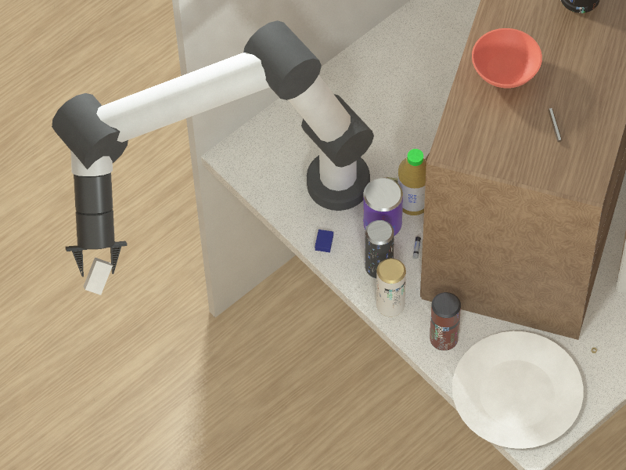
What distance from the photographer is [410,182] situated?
4.20 metres

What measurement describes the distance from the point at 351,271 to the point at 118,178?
3.399 feet

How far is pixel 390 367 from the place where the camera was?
485.1 cm

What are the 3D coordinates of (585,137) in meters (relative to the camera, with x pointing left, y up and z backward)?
(-0.464, 0.166, -3.819)

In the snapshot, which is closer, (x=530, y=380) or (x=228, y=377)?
(x=530, y=380)

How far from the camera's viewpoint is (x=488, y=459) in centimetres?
473.6

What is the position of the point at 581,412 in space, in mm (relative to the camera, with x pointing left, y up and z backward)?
(-488, -322, -4074)

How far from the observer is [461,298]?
4.15 metres

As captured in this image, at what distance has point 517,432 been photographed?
13.277 feet

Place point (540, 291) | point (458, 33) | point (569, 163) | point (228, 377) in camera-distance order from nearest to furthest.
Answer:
point (569, 163) → point (540, 291) → point (458, 33) → point (228, 377)

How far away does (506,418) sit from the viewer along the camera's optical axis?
4066mm

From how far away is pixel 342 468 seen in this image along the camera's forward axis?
4731 millimetres

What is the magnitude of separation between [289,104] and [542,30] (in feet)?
2.22

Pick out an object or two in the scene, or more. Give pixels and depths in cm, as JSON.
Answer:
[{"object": "block", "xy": [98, 276], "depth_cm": 396.7}]

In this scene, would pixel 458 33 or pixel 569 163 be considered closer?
pixel 569 163

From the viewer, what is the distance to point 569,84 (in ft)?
12.71

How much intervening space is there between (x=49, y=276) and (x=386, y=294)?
1131 millimetres

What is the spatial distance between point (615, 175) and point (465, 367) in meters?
0.44
